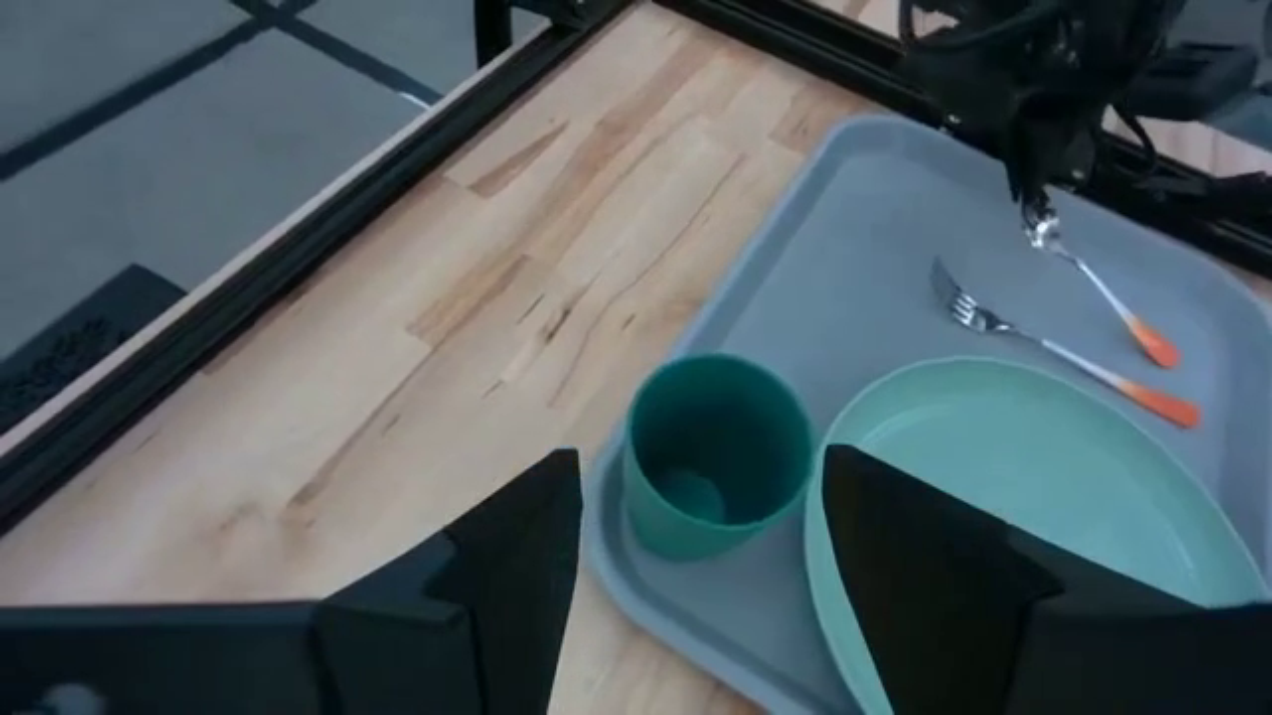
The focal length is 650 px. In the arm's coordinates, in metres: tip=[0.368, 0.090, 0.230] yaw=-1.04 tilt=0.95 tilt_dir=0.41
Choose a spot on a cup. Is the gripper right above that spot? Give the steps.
Cup: at (718, 449)
Going straight down, the gripper lands at: (589, 678)
Offset right in the picture ~ 0.059 m
Offset up in the picture ~ 0.105 m
Picture right, in the arm's axes = (cos(yaw), sin(yaw)) = (cos(-1.04), sin(-1.04)) = (0.506, -0.862)
Picture up, in the arm's axes = (-sin(yaw), cos(yaw)) = (0.862, 0.506)
Move = offset right * picture right + offset up * picture up = 0.059 * (0.506, -0.862) + 0.105 * (0.862, 0.506) = (0.120, 0.002) m
Target = tip + move = (0.368, 0.090) + (0.120, 0.002) = (0.488, 0.092) m
Distance to move = sqrt(0.120**2 + 0.002**2) = 0.120 m
Lined up (within 0.02 m)? 0.120 >= 0.02, so no
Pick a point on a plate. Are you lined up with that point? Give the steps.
Plate: at (968, 420)
Going straight down, the gripper lands at: (589, 678)
Offset right in the picture ~ 0.222 m
Offset up in the picture ~ 0.142 m
Picture right, in the arm's axes = (cos(yaw), sin(yaw)) = (cos(-1.04), sin(-1.04)) = (0.506, -0.862)
Picture up, in the arm's axes = (-sin(yaw), cos(yaw)) = (0.862, 0.506)
Move = offset right * picture right + offset up * picture up = 0.222 * (0.506, -0.862) + 0.142 * (0.862, 0.506) = (0.235, -0.120) m
Target = tip + move = (0.368, 0.090) + (0.235, -0.120) = (0.603, -0.030) m
Distance to move = sqrt(0.235**2 + (-0.120)**2) = 0.264 m
Lined up (within 0.02 m)? 0.264 >= 0.02, so no
